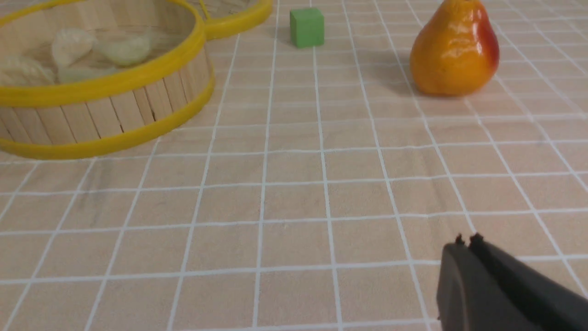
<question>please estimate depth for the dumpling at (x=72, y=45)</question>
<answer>44.2 cm</answer>
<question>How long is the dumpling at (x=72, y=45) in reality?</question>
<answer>4.7 cm</answer>
